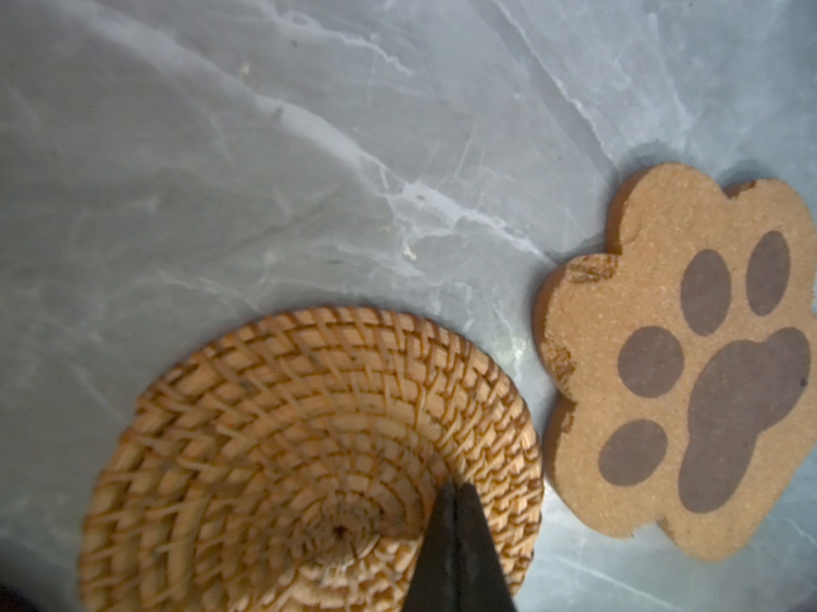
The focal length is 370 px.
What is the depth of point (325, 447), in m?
0.09
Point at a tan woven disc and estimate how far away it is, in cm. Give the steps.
Pixel: (286, 455)
Edges: (105, 469), (540, 469)
Span in the image = 540 - 105 = 435 px
Physical span ≈ 10.1 cm
Depth = focal length × physical span / span in the image = 370 × 10.1 / 435 = 8.6 cm
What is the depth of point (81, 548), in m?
0.08
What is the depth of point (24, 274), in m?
0.07
